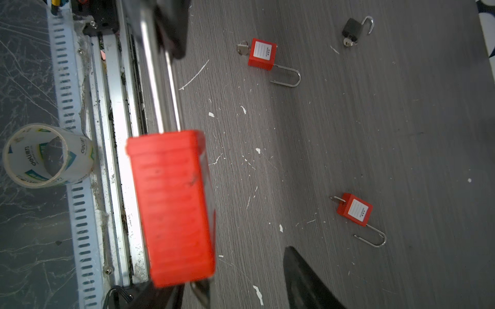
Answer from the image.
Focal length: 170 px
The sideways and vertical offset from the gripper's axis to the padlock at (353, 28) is 9.0 inches right and 5.6 inches up.
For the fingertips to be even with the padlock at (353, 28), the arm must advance 13.3 inches.
